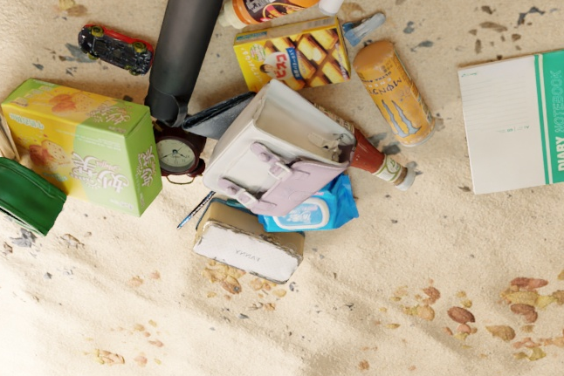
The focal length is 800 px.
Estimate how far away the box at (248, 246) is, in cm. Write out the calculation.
Edge pixels: (198, 223), (300, 263)
Physical span ≈ 17.4 cm
Span in pixels = sqrt((300 - 198)^2 + (263 - 223)^2) = 110 px
Distance = focal length * physical span / span in pixels = 800 * 17.4 / 110 = 126.5 cm
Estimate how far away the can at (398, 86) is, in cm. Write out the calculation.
Edge pixels: (366, 44), (420, 143)
Physical span ≈ 14.8 cm
Span in pixels = sqrt((420 - 366)^2 + (143 - 44)^2) = 113 px
Distance = focal length * physical span / span in pixels = 800 * 14.8 / 113 = 104.8 cm
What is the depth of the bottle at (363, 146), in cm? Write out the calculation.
Edge pixels: (315, 105), (413, 183)
Physical span ≈ 17.6 cm
Span in pixels = sqrt((413 - 315)^2 + (183 - 105)^2) = 125 px
Distance = focal length * physical span / span in pixels = 800 * 17.6 / 125 = 112.6 cm
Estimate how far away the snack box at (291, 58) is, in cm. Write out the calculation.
Edge pixels: (240, 67), (346, 47)
Physical span ≈ 14.2 cm
Span in pixels = sqrt((346 - 240)^2 + (67 - 47)^2) = 108 px
Distance = focal length * physical span / span in pixels = 800 * 14.2 / 108 = 105.2 cm
